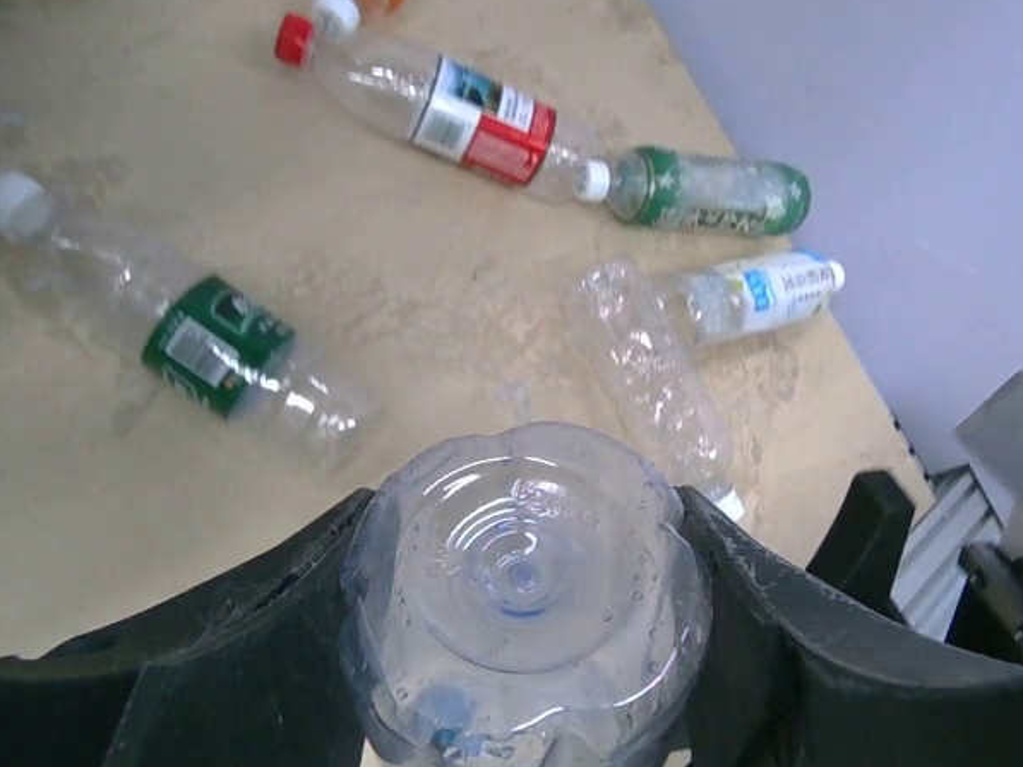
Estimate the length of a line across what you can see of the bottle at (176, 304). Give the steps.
True size ~ 5.8 cm
Edges: (140, 361), (201, 268)
Size in the image = sqrt((201 - 140)**2 + (361 - 268)**2) = 111 px
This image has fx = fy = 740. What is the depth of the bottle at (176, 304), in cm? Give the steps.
Depth = focal length * true size / size in the image = 740 * 5.8 / 111 = 38.7 cm
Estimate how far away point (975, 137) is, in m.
0.59
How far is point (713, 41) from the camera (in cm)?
72.8
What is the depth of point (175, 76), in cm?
47.6
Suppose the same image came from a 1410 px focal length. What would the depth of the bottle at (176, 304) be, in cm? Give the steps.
Depth = focal length * true size / size in the image = 1410 * 5.8 / 111 = 73.7 cm
